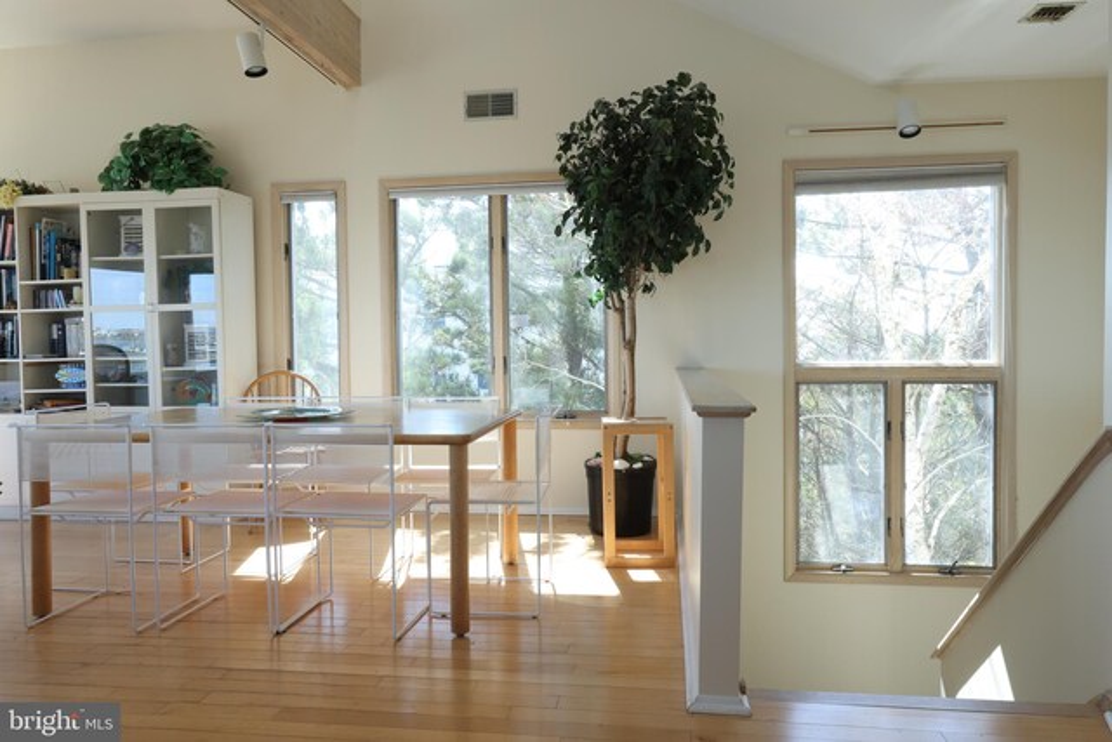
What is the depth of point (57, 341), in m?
4.449
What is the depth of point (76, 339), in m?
4.398
